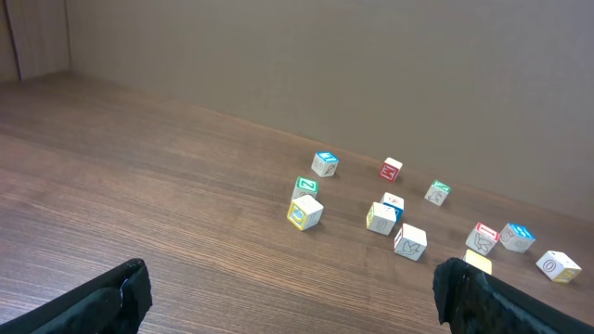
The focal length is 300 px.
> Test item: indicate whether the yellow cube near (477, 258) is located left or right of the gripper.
Right, no doubt.
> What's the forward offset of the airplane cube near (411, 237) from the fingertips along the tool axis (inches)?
Roughly 9.0 in ahead of the tips.
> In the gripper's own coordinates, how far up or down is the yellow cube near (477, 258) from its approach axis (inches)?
The gripper's vertical error to the yellow cube near (477, 258), expressed in its own frame, is 7.5 in down.
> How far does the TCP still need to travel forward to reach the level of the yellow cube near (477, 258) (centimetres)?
About 21.3 cm along the axis.
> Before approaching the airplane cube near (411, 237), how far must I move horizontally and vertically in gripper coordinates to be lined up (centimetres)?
Move 14.2 cm to the right and 17.1 cm down.
